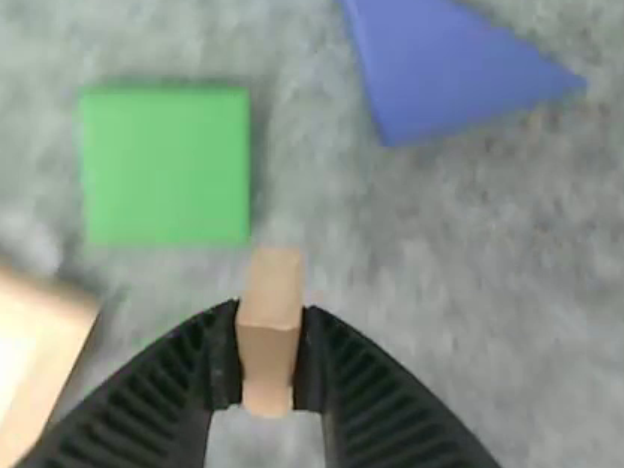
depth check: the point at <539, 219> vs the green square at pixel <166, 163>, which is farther point at <539, 219>
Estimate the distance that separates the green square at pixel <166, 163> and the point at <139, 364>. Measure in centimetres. 6
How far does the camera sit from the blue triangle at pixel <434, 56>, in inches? 6
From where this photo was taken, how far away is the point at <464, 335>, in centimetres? 18
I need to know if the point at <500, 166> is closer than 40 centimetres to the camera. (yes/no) Yes.
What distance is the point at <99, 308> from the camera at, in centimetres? 16
